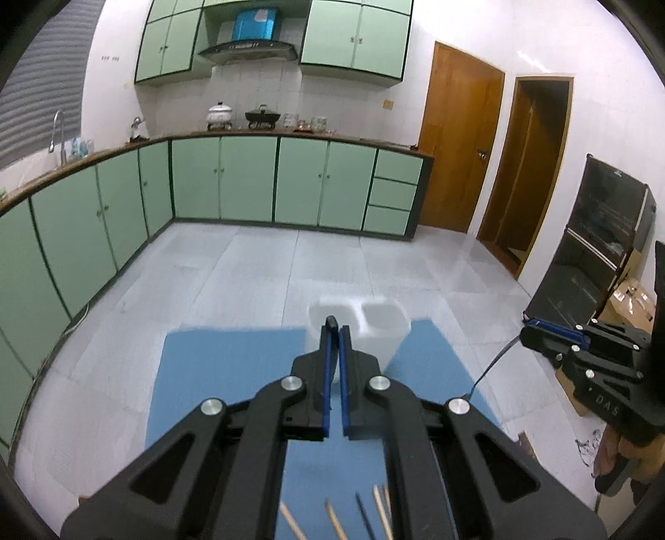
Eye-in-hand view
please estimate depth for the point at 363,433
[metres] 0.07
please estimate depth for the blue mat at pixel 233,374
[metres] 0.38
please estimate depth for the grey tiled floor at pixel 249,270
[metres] 1.52
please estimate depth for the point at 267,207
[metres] 1.98
